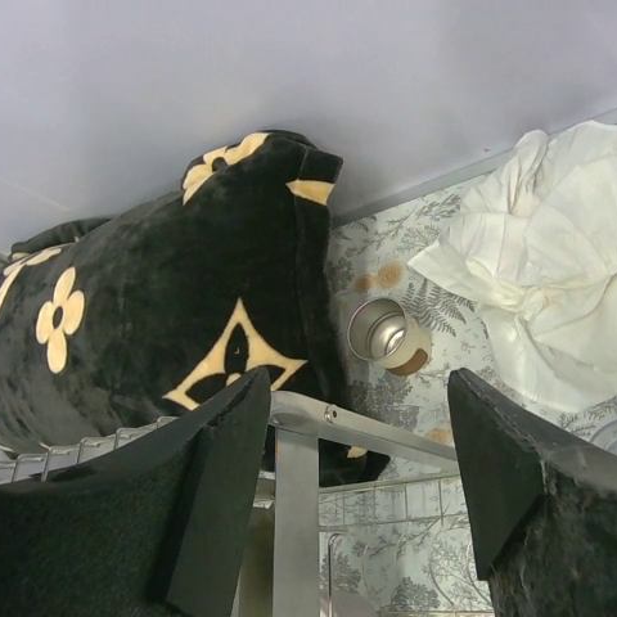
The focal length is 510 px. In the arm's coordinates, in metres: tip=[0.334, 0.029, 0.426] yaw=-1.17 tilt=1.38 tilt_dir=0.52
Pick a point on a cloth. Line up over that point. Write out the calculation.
Cloth: at (607, 256)
Going straight down, the gripper lands at: (593, 508)
Error right in the picture ≈ 0.065 m
Error up in the picture ≈ 0.212 m
Picture right, in the arm's axes = (cos(yaw), sin(yaw)) = (cos(-1.17), sin(-1.17)) = (0.390, -0.921)
Picture up, in the arm's axes = (-sin(yaw), cos(yaw)) = (0.921, 0.390)
Move = error right × picture right + error up × picture up = 0.065 × (0.390, -0.921) + 0.212 × (0.921, 0.390) = (0.221, 0.023) m
New position = tip + move = (0.334, 0.029) + (0.221, 0.023) = (0.555, 0.052) m
Length of the move = √(0.221² + 0.023²) = 0.222 m
Lined up to begin with (within 0.02 m)? 0.222 ≥ 0.02, so no
